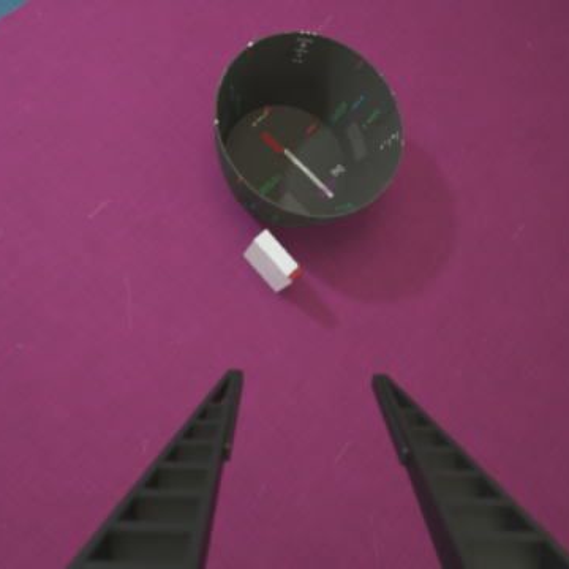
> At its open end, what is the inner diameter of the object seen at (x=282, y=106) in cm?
Approx. 14.2 cm.
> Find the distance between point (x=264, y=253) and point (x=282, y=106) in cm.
Approx. 15.5 cm.
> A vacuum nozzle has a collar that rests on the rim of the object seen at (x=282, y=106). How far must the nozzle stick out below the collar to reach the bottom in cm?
Approx. 7.8 cm.
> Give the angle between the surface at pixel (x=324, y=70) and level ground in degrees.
Approx. 80°.
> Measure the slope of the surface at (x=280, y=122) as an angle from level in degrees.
Approx. 0°.
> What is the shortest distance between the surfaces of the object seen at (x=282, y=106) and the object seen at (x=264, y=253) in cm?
Approx. 1.1 cm.
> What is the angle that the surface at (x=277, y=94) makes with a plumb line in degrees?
Approx. 15°.
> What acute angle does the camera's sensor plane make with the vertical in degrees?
Approx. 73°.
